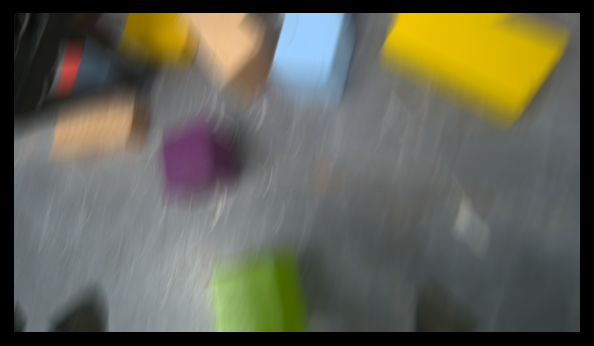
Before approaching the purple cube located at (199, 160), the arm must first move 3 centimeters left and 0 centimeters up.
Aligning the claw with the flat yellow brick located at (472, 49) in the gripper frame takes 9 centimeters right and 5 centimeters up.
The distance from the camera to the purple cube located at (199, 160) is 16 centimeters.
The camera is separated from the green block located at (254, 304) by 13 centimeters.
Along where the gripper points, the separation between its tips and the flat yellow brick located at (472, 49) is 7 centimeters.
